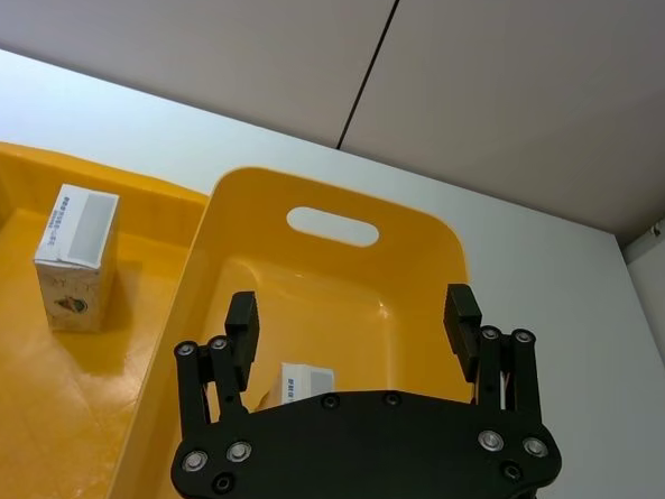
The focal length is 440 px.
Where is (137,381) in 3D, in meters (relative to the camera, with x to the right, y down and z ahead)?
(-0.145, 0.098, 0.329)

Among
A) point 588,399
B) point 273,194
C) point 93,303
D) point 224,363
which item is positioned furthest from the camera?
point 588,399

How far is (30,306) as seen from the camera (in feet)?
1.092

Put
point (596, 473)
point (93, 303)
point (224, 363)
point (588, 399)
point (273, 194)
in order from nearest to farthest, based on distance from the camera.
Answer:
point (224, 363) → point (93, 303) → point (273, 194) → point (596, 473) → point (588, 399)

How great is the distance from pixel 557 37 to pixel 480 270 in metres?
0.255

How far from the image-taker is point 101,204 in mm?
288

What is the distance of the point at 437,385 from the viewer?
34.7 cm

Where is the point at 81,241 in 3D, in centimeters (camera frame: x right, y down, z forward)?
(-15.3, -0.5, 27.0)

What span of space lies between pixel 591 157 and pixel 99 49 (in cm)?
58.2

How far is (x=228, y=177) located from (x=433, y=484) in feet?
0.865

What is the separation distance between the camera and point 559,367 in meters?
0.478

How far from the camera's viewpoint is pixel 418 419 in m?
0.116

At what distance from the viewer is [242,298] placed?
170mm

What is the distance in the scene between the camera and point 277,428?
116 millimetres

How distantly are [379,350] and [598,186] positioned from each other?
0.397m

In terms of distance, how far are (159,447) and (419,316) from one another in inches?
9.20

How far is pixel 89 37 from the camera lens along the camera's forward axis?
1.485 ft

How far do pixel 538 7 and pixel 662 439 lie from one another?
0.469m

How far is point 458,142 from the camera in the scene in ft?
1.754

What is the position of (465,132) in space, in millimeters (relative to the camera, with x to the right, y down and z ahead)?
(159, -139, 521)

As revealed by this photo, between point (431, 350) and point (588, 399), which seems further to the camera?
point (588, 399)

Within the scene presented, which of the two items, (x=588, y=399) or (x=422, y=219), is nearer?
(x=422, y=219)

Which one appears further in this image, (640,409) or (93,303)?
(640,409)
